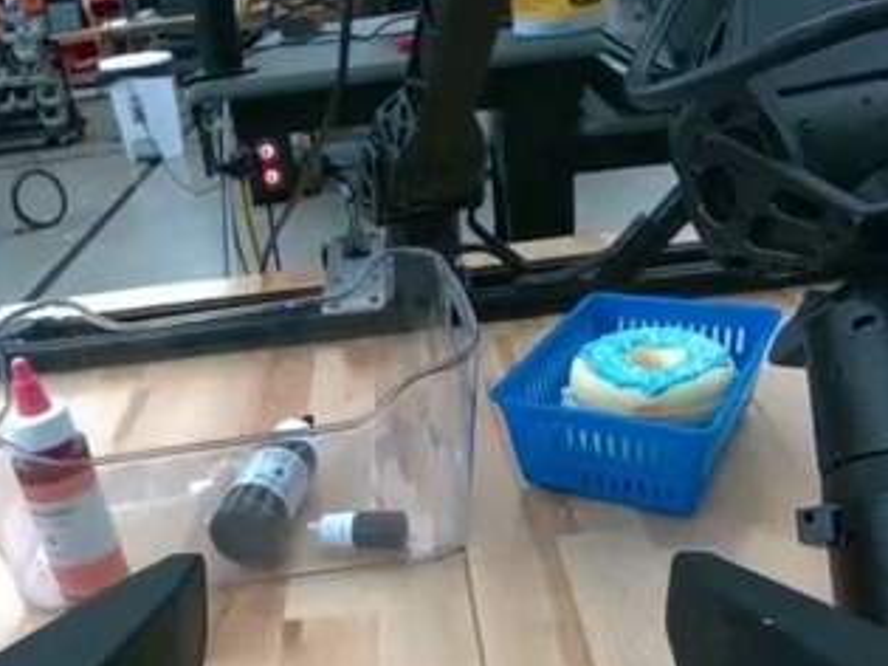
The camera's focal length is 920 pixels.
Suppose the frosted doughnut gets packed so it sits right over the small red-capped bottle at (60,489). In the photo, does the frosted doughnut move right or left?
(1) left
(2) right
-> 1
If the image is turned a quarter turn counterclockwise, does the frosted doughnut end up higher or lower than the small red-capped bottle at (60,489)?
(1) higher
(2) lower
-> 1
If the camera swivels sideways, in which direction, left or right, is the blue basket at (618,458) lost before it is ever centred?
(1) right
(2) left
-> 2
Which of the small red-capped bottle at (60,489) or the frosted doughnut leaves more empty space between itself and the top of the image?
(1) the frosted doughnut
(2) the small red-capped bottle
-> 2
